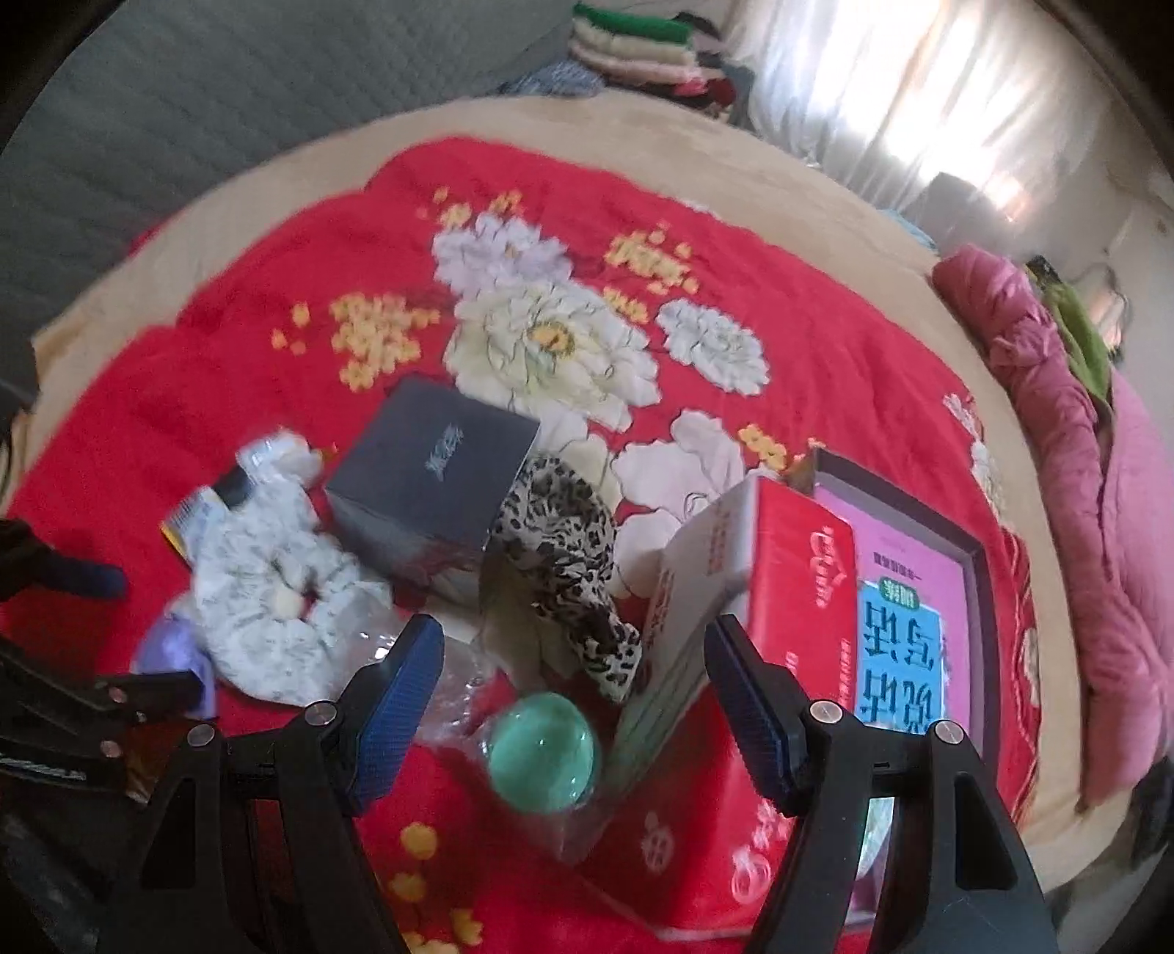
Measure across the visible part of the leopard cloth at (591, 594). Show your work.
Real span ≈ 9.2 cm
Edges: (520, 471), (635, 671)
Span in pixels = √((635 − 520)² + (671 − 471)²) = 231 px
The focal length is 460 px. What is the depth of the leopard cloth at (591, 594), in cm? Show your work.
Depth = focal length × real span / span in pixels = 460 × 9.2 / 231 = 18.3 cm
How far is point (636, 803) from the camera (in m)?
0.135
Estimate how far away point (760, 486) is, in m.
0.175
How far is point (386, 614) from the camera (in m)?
0.176
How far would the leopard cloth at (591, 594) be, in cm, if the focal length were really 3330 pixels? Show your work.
Depth = focal length × real span / span in pixels = 3330 × 9.2 / 231 = 132.6 cm
